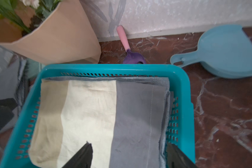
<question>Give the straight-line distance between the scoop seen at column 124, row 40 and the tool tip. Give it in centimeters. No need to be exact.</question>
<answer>around 32 cm</answer>
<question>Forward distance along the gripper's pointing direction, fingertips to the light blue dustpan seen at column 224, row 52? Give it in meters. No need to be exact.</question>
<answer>around 0.21 m</answer>
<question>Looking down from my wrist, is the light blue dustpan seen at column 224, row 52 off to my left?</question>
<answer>nope</answer>
